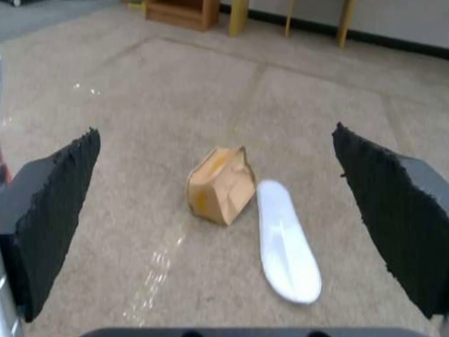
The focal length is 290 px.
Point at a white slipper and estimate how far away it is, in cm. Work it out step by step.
Pixel: (292, 272)
Edges: (258, 185), (304, 303)
Apparent size = √((304 − 258)² + (303 − 185)²) = 127 px
Real size ≈ 24.8 cm
Depth = focal length × real size / apparent size = 290 × 24.8 / 127 = 56.6 cm
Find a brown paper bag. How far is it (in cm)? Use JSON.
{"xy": [221, 185], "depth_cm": 61.7}
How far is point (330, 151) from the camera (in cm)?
86.9
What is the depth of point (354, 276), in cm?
55.1
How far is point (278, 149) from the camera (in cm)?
85.8
